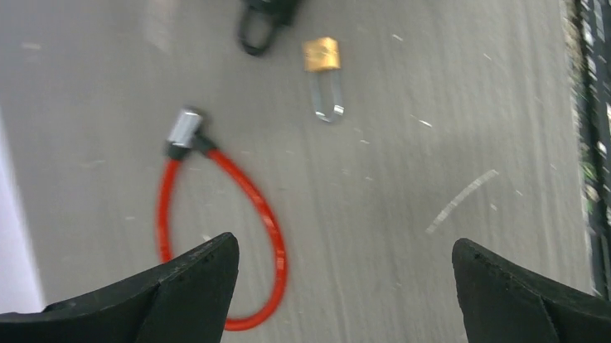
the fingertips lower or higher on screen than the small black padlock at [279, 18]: lower
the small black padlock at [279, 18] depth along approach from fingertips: 25cm
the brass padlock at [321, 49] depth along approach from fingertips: 23cm
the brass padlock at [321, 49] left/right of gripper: left
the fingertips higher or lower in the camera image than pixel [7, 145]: lower
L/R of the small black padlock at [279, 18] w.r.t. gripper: left
